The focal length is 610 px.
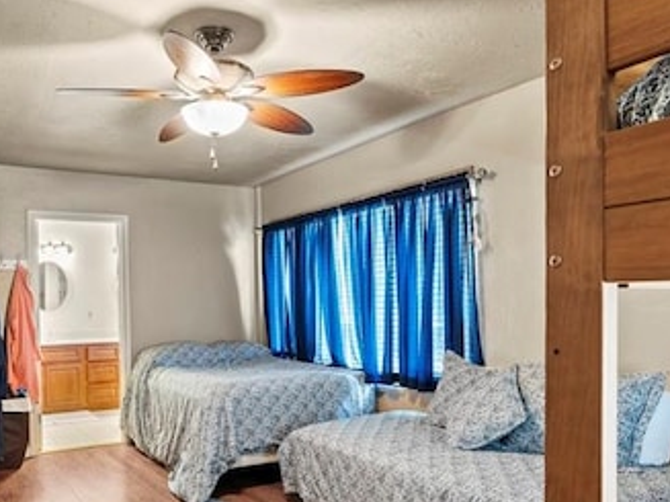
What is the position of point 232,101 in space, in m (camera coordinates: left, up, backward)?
(0.46, 0.65, -2.73)

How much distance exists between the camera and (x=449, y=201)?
3.93m

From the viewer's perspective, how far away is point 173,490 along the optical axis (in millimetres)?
3676

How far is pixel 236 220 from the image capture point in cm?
596

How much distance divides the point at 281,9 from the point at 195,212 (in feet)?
11.2

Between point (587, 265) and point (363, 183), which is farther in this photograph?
point (363, 183)

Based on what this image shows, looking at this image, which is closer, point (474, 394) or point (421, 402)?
point (474, 394)

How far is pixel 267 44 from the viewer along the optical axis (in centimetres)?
285

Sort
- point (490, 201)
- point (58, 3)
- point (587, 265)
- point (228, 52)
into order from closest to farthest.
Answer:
point (587, 265) < point (58, 3) < point (228, 52) < point (490, 201)

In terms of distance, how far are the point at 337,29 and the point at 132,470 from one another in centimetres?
336

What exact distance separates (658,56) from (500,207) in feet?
9.57

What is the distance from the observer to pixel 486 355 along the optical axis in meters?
3.72

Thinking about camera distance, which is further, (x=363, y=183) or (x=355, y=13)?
(x=363, y=183)

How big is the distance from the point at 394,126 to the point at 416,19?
61.9 inches

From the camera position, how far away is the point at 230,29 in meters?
2.66

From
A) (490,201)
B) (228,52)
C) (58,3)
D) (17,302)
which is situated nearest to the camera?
(58,3)

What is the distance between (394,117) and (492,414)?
2.00 metres

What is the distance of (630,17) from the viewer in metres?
0.87

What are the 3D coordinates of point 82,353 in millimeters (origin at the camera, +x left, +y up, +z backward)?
(2723, -1100, -6180)

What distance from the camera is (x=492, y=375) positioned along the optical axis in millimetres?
3300

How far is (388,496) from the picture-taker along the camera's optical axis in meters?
2.86

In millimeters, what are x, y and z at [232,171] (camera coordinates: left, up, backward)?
(924, 691, -5391)

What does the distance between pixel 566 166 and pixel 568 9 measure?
222 mm
